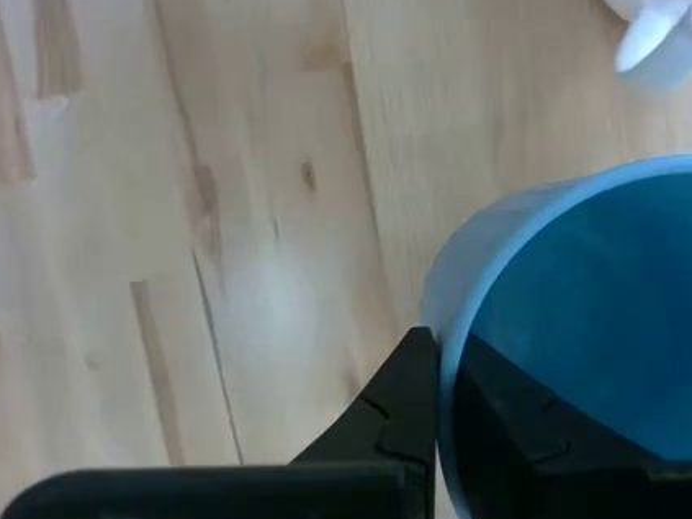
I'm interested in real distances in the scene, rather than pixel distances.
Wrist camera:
From pixel (x=660, y=0) to pixel (x=337, y=334) it is 25.6 centimetres.
Of pixel (x=660, y=0) and pixel (x=236, y=180), the one in front from the camera's view is pixel (x=660, y=0).
The depth of pixel (x=192, y=220) is 35.8 centimetres.
In this image, the depth of pixel (x=416, y=354) is roughly 8.9 centimetres.
From the viewpoint of this photo, pixel (x=303, y=418) is 35.4 centimetres away.
